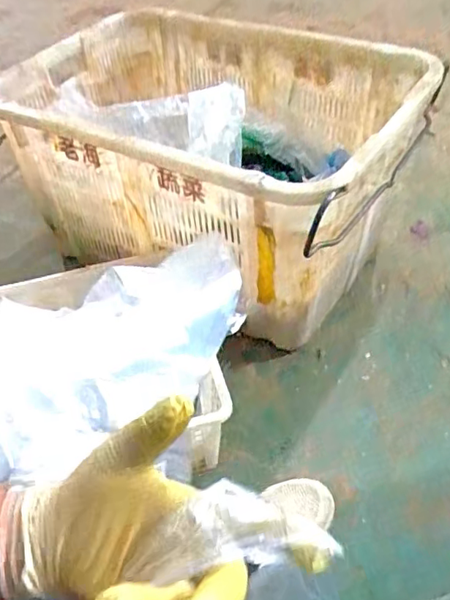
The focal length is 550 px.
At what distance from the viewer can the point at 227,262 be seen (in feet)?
2.567

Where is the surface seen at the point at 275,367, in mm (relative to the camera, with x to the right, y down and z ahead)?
(89, 120, 969)

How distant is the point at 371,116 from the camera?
1.071 meters

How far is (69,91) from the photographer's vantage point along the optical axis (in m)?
1.146

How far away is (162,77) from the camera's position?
1.333 m

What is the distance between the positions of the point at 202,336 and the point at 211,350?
39 mm

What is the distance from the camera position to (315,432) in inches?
33.46

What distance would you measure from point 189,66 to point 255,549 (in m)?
1.191

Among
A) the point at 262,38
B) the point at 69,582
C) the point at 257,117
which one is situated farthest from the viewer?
the point at 257,117

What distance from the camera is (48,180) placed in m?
1.003

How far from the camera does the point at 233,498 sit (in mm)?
298

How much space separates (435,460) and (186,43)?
0.931 m

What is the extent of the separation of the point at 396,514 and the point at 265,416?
0.239 meters

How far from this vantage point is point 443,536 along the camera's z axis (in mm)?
742

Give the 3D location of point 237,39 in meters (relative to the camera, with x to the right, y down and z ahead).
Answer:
(0.024, -0.510, 1.127)

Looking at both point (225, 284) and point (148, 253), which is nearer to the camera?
point (225, 284)

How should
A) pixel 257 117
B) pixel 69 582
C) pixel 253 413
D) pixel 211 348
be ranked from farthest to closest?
pixel 257 117 → pixel 253 413 → pixel 211 348 → pixel 69 582

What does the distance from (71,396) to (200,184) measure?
0.348 meters

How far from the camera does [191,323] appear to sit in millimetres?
700

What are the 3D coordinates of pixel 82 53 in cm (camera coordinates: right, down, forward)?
(-28.6, -49.0, 113.7)

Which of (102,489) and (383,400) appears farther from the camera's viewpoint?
(383,400)

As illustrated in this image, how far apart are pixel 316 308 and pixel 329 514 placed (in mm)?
331
